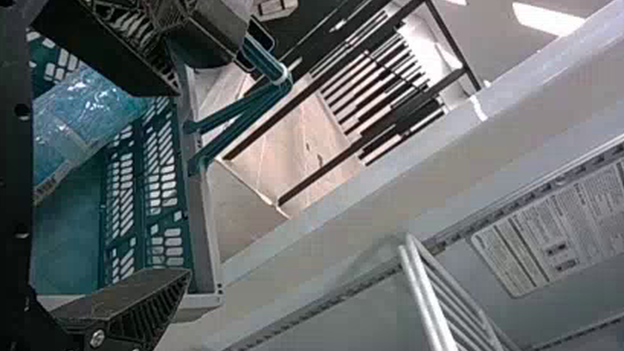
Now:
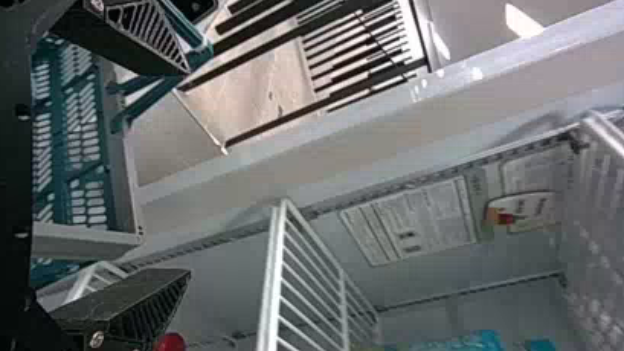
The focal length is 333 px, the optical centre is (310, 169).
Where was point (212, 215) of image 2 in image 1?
[319, 274]
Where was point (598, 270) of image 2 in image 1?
out of view
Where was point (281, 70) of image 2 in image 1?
[311, 121]
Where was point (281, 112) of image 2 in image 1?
[321, 160]
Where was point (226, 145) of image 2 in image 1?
[279, 204]
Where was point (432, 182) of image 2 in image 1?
[587, 172]
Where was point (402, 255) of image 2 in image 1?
[552, 276]
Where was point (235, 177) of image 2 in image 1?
[342, 222]
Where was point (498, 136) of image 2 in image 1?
out of view
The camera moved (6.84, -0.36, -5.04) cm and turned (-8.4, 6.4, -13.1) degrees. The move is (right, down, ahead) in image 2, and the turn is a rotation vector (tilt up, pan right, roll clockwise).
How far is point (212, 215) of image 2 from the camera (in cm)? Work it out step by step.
Same point in image 1: (319, 274)
Lens distortion: small
With the camera's turn undone = (319, 274) rotated by (8.4, -6.4, 13.1) degrees = (264, 218)
Disparity in x = 264 − 212 = 52 px
Pixels from centre = 264 − 310 = -46 px
Depth = (focal length × move right − pixels from centre × move ahead) / disparity = (333 × 6.84 − (-46) × (-5.04)) / 52 = (2277.72 − 231.84) / 52 = 2045.88 / 52 = 39.3 cm
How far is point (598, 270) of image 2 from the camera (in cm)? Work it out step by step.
Same point in image 1: out of view, so can't triangulate
Depth ≈ 34.6 cm
